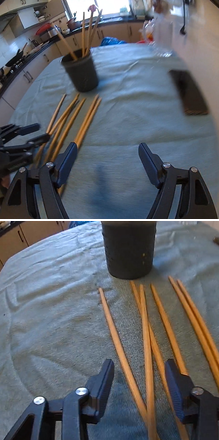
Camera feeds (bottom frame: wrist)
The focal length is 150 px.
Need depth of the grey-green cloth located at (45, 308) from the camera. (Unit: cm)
21.5 cm.
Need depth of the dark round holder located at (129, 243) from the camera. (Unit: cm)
16.0 cm.
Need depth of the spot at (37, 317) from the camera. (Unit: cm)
21.0 cm.
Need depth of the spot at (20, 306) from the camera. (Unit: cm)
23.5 cm.
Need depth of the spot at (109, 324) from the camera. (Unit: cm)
17.4 cm.
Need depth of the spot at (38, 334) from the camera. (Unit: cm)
19.2 cm.
